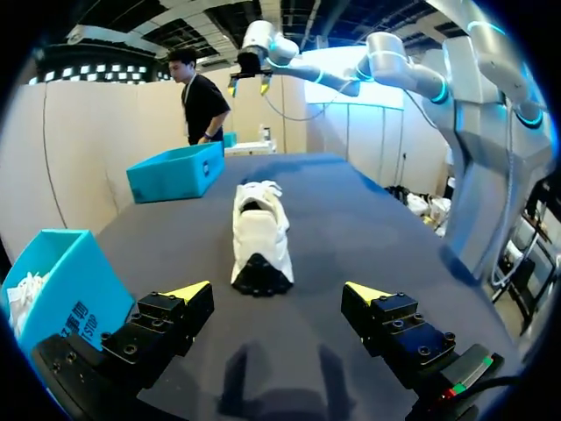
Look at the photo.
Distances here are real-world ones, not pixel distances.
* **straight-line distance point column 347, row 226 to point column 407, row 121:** 2448 mm
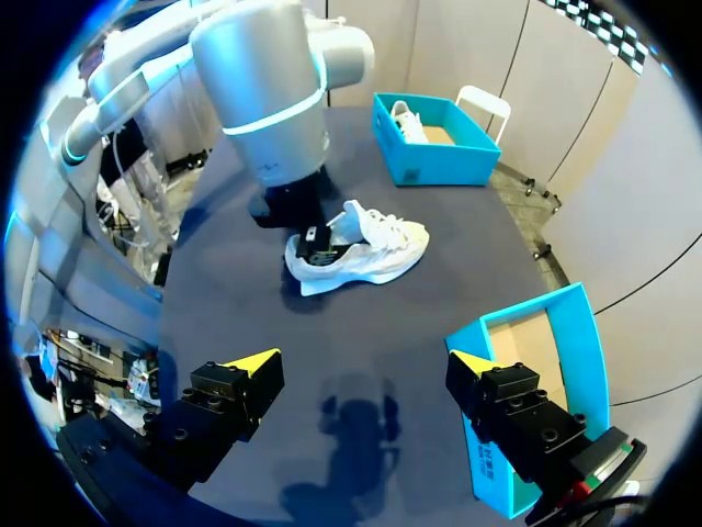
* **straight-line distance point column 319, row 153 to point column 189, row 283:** 468 mm
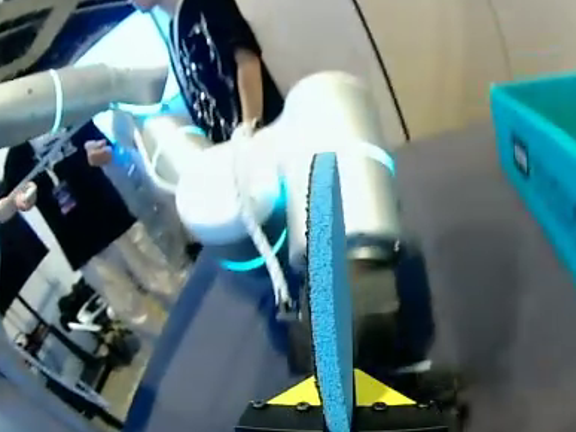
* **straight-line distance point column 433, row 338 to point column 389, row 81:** 1303 mm
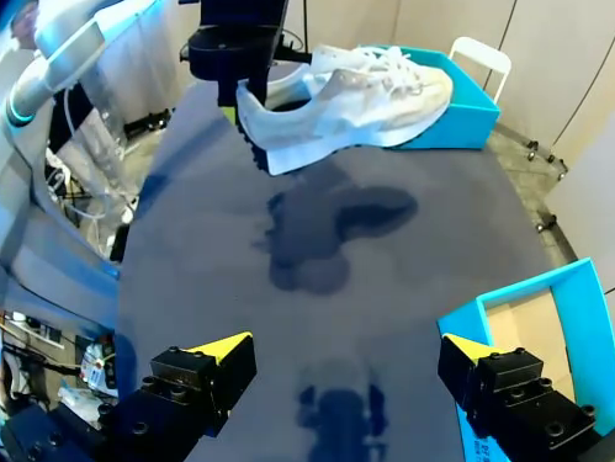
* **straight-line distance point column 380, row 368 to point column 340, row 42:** 1976 mm
